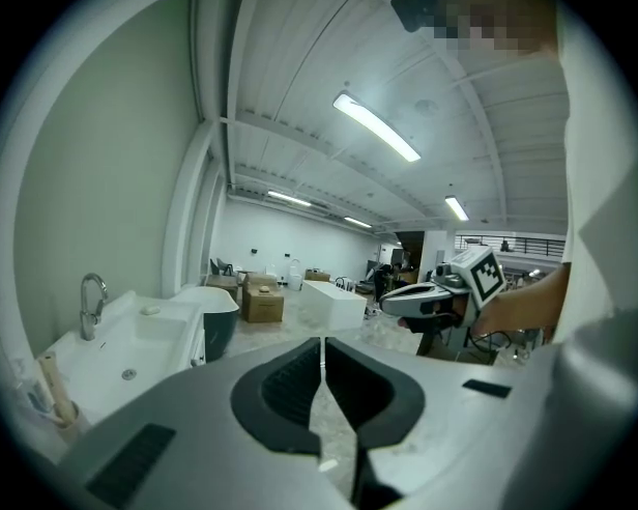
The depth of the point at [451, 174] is 196 cm.
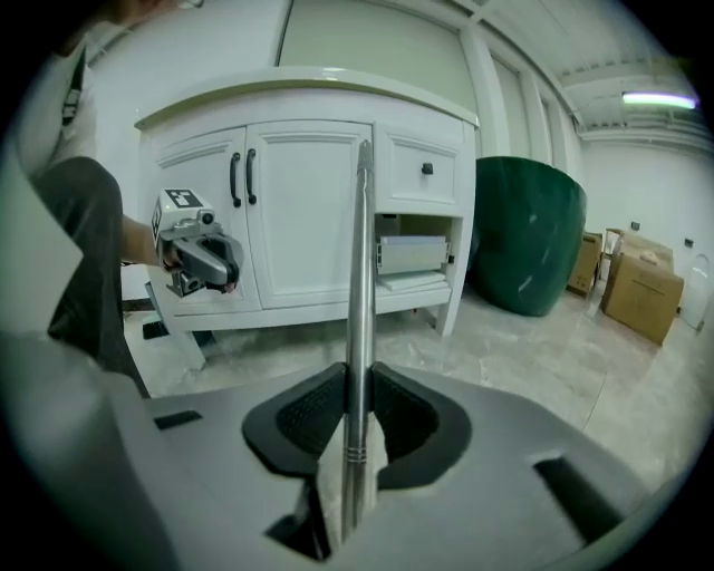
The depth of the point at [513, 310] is 70 cm.
